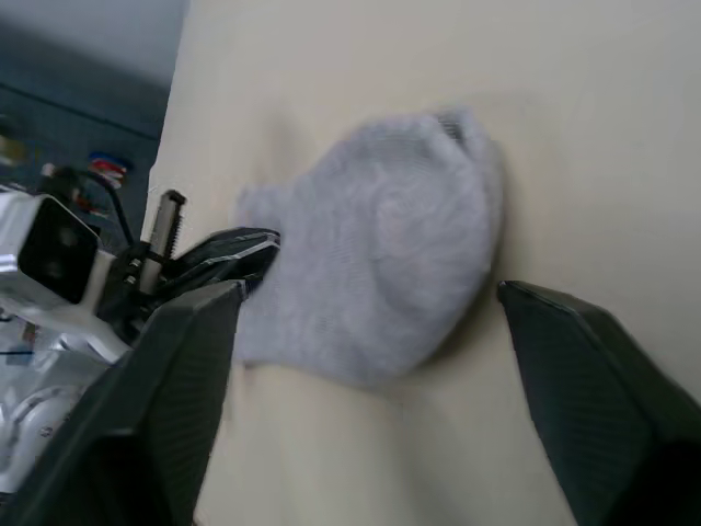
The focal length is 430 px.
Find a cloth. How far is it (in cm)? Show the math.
Location: (388, 227)
Endpoints: (365, 385), (371, 123)
Span in the image = √((371 − 365)² + (385 − 123)²) = 262 px
Physical span ≈ 8.7 cm
Depth = focal length × physical span ÷ span in the image = 430 × 8.7 ÷ 262 = 14.3 cm
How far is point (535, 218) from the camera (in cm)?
10.1
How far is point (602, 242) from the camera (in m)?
0.090
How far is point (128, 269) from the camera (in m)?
0.215
